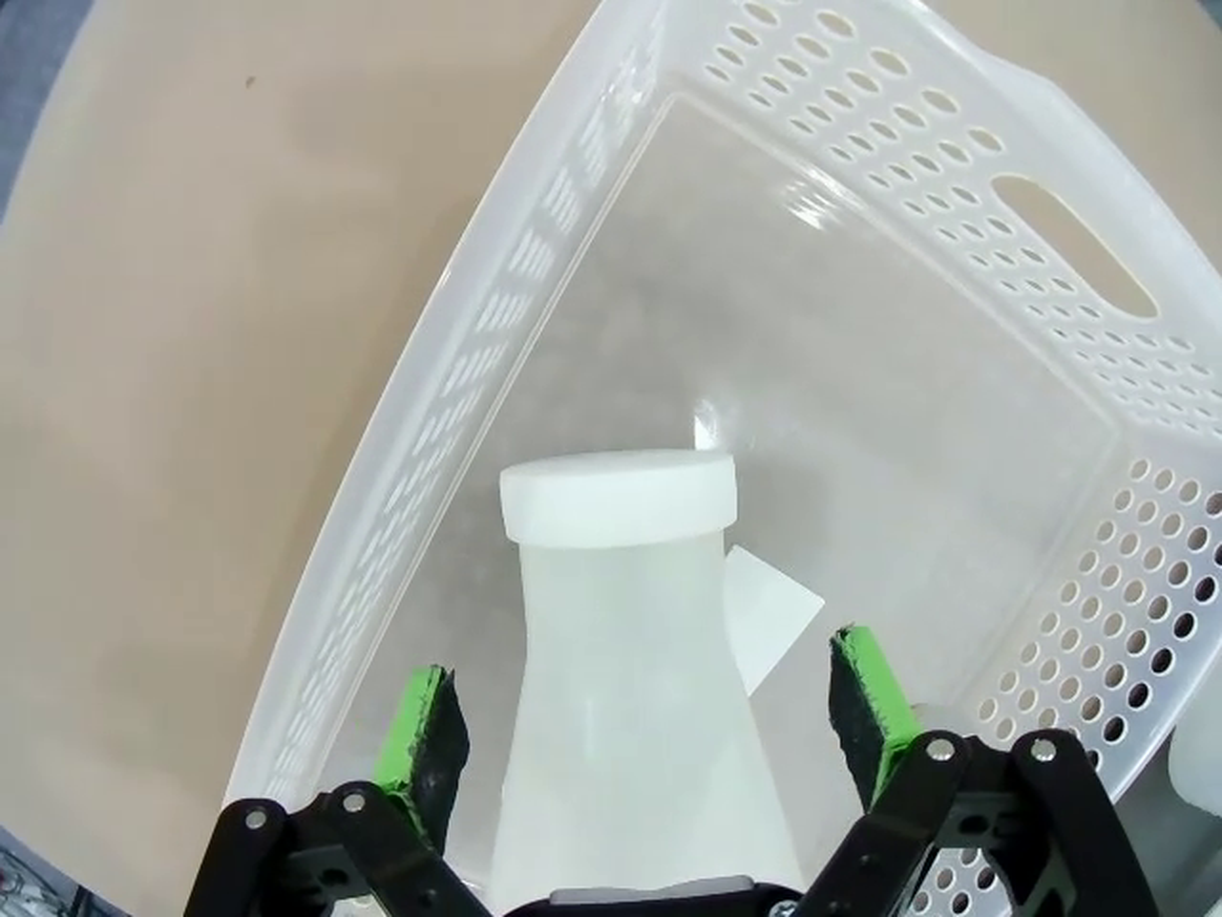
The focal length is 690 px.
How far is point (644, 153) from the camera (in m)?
0.161
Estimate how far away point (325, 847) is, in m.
0.087
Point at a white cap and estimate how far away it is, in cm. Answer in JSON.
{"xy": [663, 495], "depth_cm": 13.0}
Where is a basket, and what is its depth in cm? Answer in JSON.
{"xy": [760, 237], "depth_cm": 16.9}
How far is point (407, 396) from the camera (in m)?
0.101
